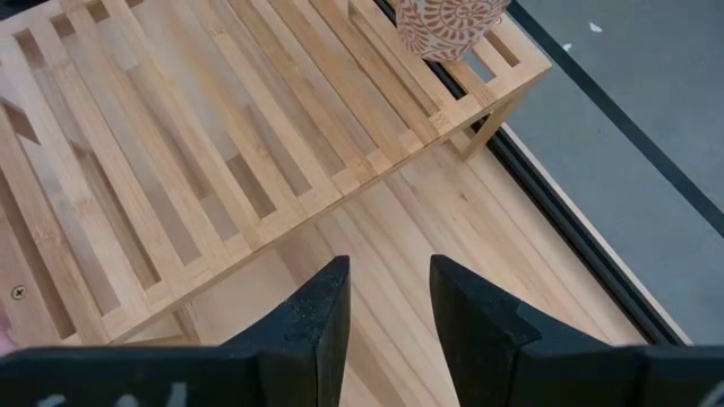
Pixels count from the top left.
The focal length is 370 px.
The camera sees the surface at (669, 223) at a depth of 140.6 cm.
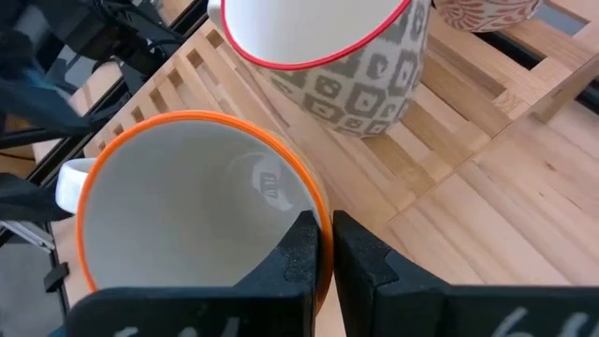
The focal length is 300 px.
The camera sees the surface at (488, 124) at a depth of 17.5 cm.
